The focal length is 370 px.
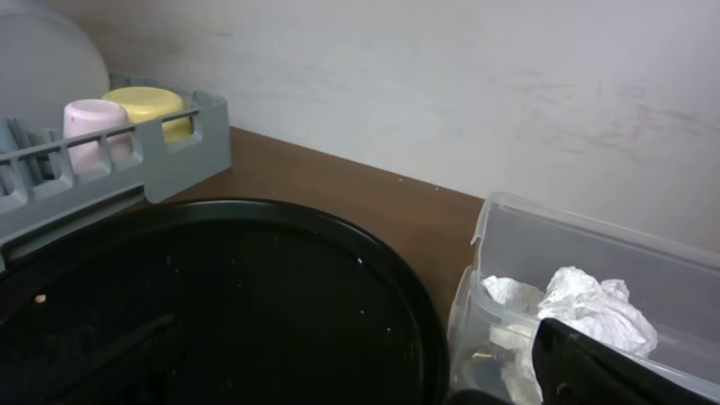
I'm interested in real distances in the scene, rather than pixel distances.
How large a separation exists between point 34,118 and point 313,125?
389 millimetres

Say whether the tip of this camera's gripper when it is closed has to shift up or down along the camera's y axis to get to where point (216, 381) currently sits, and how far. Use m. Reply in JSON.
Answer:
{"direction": "down", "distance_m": 0.094}

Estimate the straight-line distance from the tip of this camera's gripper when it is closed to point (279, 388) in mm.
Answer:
202

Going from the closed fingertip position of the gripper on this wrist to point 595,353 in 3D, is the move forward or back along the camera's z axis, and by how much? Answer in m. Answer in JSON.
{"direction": "back", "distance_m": 0.022}

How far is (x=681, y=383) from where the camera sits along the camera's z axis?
191mm

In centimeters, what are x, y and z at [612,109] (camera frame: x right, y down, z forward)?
(35.0, -12.6, 49.5)

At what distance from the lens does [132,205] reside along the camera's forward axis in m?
0.43

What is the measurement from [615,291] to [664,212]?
10.84 inches

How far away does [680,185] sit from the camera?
1.646 feet

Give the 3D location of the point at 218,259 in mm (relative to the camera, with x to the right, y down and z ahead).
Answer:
(-141, 59, 373)

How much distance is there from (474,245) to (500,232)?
102mm

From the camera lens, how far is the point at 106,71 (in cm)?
49.3

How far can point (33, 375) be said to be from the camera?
0.803ft

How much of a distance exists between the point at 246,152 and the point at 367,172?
211mm

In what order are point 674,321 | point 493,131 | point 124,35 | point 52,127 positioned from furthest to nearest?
point 124,35, point 493,131, point 52,127, point 674,321

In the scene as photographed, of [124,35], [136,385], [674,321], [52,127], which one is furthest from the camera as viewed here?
[124,35]

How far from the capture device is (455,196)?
23.76 inches

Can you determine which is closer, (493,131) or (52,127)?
(52,127)

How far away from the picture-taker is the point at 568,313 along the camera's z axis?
0.29 metres

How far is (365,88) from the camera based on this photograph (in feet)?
1.99

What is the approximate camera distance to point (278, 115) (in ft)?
2.25

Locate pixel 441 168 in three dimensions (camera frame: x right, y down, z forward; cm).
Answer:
(14.3, -5.6, 61.6)

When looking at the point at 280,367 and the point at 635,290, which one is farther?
the point at 635,290

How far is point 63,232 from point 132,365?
0.37 metres

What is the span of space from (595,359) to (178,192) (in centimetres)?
49.9

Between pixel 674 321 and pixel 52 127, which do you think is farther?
pixel 52 127

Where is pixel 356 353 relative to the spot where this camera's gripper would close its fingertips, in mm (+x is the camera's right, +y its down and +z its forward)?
(0, 89, 202)
